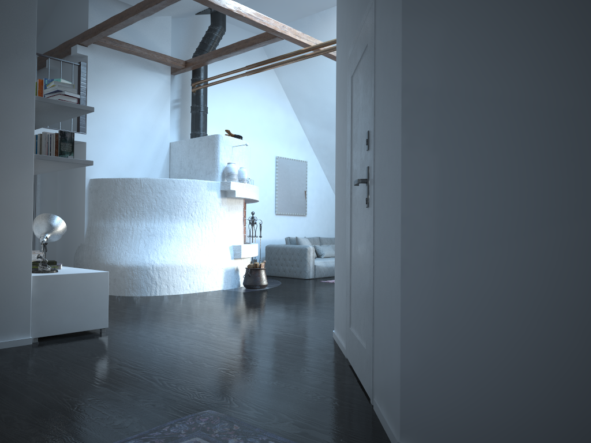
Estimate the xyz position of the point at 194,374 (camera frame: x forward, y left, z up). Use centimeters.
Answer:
(304, 60, -91)

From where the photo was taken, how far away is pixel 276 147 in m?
10.5

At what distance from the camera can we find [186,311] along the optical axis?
17.9 ft

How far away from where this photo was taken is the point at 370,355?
257 cm

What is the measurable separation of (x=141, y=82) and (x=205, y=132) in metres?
1.27

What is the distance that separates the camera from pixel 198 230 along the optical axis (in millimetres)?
7298

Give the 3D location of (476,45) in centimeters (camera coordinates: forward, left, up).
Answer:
(180, -64, 62)

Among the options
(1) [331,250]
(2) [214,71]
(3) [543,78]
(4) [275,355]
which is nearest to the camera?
(3) [543,78]

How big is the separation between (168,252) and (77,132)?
7.18ft

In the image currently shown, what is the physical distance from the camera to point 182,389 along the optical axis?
2.76 m

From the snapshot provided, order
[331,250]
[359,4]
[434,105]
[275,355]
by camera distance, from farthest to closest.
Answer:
[331,250]
[275,355]
[359,4]
[434,105]

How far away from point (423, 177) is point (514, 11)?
632mm

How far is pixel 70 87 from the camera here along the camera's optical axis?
4170mm

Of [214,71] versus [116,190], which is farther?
[214,71]

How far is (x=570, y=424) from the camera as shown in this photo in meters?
1.58

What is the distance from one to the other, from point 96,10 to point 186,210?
3225 mm

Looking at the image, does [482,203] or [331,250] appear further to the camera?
[331,250]

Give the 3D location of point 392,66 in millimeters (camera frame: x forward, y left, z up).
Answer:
(2169, -410, 657)

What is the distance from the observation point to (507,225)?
1.72 meters

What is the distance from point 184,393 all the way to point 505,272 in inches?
69.7

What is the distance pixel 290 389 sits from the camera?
2775 mm

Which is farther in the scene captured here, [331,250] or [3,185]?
[331,250]

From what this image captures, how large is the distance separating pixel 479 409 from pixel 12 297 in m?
3.33
